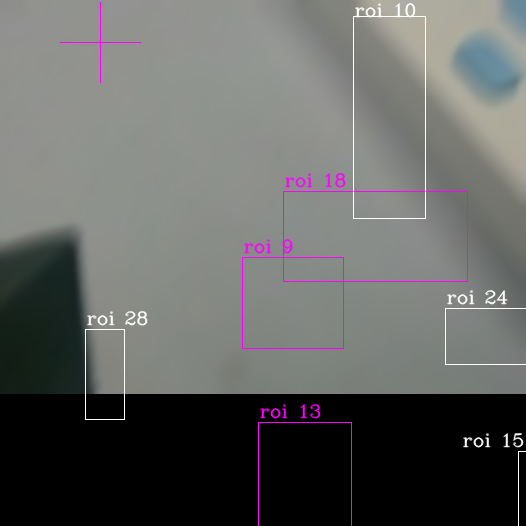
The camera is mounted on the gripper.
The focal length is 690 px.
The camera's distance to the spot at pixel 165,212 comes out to 0.20 m.
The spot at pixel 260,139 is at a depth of 0.21 m.
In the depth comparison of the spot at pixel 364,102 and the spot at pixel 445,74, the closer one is the spot at pixel 445,74.
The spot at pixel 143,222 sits 0.19 m from the camera.
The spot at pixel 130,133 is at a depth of 0.21 m.
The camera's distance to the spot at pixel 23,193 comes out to 0.20 m.
